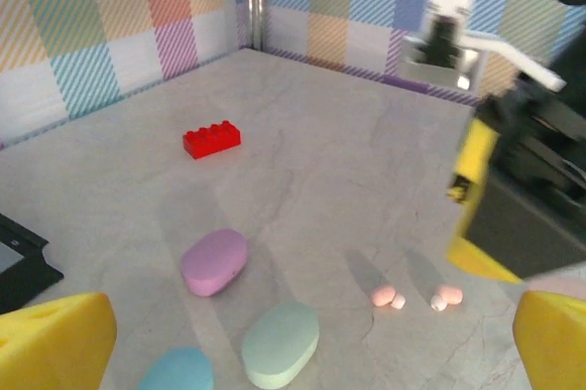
### If a person carried the pink charging case located at (214, 260) to the red toy brick located at (206, 141), would they be moving it farther from the camera or closer to the camera?
[A] farther [B] closer
A

### Does the pink charging case located at (214, 260) measure less than 3.6 inches in width?
[A] Yes [B] No
A

### Does the red toy brick located at (206, 141) exceed the width that fits between gripper fingers opened to 0.79 inches?
[A] Yes [B] No
A

### Is the red toy brick located at (206, 141) down or up from the pink charging case located at (214, 260), going by the image?
[A] up [B] down
A

